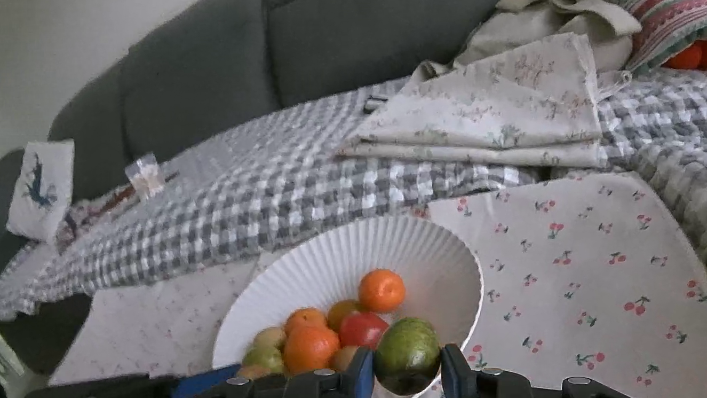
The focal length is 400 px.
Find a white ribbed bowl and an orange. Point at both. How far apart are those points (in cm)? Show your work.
White ribbed bowl: pixel (438, 268), depth ~ 30.4 cm
Orange: pixel (381, 288), depth ~ 29.5 cm
Offset across the image ~ 4.5 cm
Depth offset = 30.4 - 29.5 = 0.9 cm
Distance = sqrt(offset across the image**2 + depth offset**2) = sqrt(4.5**2 + 0.9**2) = 4.6 cm
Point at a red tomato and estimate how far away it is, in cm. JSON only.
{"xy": [360, 327], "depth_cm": 27.1}
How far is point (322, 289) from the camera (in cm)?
34.9
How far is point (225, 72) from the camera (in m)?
0.89
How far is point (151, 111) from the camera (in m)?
0.96
